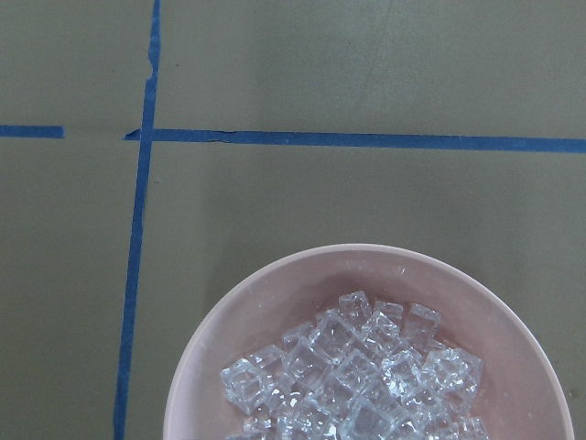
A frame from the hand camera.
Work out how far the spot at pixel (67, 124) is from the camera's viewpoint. ~35.1 cm.
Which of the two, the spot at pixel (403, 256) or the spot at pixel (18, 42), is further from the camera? The spot at pixel (18, 42).
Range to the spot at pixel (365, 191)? ~32.0 cm.
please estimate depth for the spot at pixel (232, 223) ~32.9 cm.
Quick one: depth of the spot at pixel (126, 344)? ~33.0 cm.
